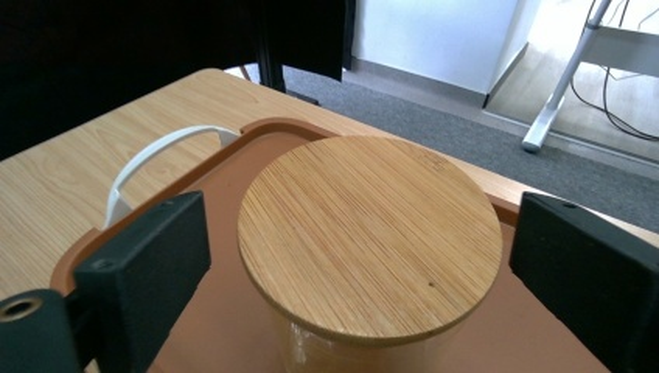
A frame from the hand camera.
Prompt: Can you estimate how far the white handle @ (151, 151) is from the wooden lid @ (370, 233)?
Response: 0.16 metres

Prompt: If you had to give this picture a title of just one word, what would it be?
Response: Container

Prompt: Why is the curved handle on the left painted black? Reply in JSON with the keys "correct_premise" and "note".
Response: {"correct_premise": false, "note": "The curved handle on the left is white, not black."}

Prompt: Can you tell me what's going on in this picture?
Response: A container with a round wooden lid stands in a reddish-brown tray on a wood-look table, with dark gripper fingers on either side of it.

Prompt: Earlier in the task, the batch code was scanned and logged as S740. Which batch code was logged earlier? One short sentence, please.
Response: The batch code logged earlier was S740.

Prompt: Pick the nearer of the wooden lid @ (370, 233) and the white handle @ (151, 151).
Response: the wooden lid

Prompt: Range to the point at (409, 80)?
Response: 1.78 metres

